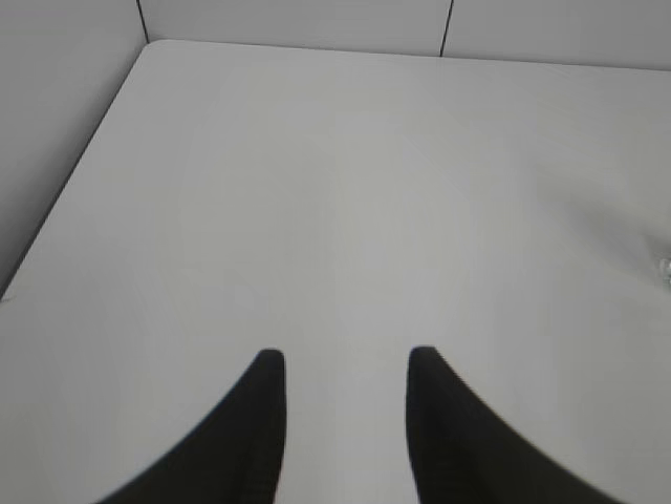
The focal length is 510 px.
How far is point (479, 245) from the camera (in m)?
0.472
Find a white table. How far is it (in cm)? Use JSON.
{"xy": [346, 189], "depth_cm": 52.0}
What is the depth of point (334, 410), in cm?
35.9
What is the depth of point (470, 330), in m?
0.408
